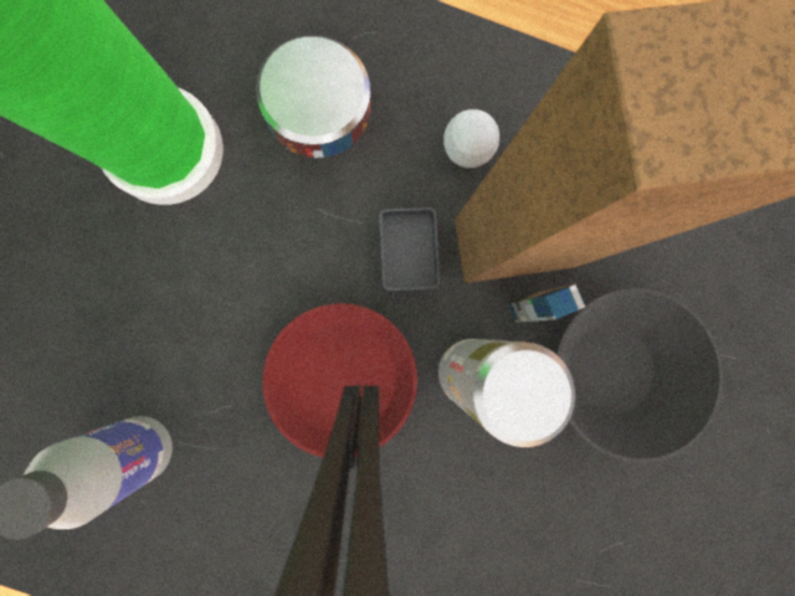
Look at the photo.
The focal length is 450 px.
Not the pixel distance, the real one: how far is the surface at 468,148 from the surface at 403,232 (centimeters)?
8.1
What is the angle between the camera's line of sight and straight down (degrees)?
5
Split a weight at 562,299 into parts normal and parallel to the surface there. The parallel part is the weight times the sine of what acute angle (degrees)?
0
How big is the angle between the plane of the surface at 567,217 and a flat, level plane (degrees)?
90
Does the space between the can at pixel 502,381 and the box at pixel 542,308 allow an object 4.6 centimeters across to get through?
No.
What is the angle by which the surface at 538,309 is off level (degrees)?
90
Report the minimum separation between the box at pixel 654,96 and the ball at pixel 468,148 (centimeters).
3.6
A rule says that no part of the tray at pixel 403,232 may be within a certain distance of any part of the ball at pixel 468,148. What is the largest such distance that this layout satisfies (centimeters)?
4.0
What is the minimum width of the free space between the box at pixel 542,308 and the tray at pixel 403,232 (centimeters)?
5.9
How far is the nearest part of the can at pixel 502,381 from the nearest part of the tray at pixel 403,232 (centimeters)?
4.6
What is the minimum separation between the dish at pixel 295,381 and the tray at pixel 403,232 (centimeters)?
2.0
